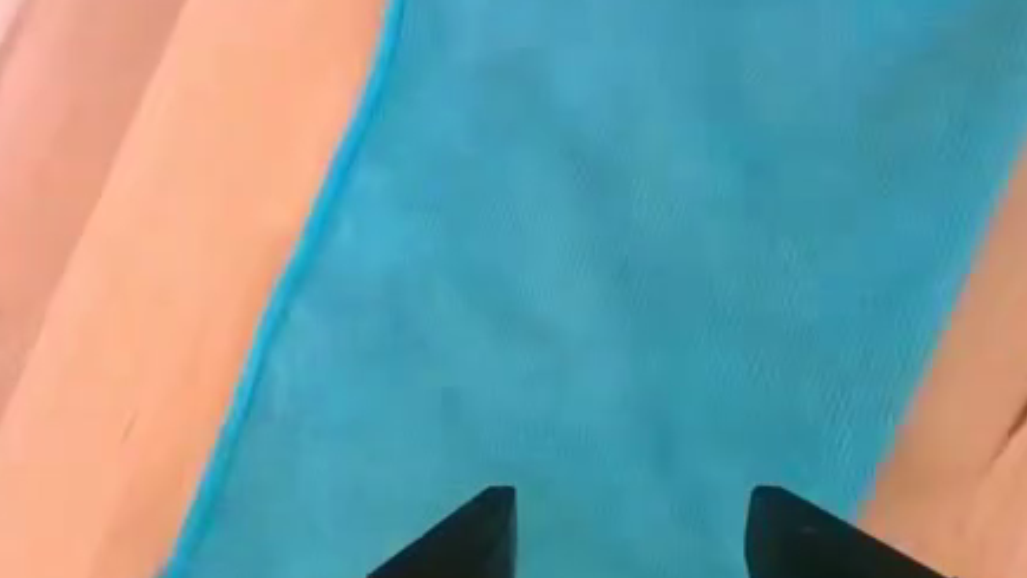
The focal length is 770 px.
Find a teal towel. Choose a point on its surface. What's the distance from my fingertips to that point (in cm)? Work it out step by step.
Where the fingertips would meet: at (631, 537), depth ≈ 11.0 cm
Teal towel: at (619, 289), depth ≈ 18.3 cm
Ahead = object depth − fingertip depth = 18.3 − 11.0 = 7.3 cm
Right of the fingertips ≈ 0.4 cm
Down from the fingertips ≈ -4.6 cm
Distance = √(ahead² + right² + down²) = √(7.3² + 0.4² + (-4.6)²) = 8.6 cm
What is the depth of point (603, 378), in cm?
18.3
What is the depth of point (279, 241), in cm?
20.1
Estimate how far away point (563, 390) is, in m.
0.185
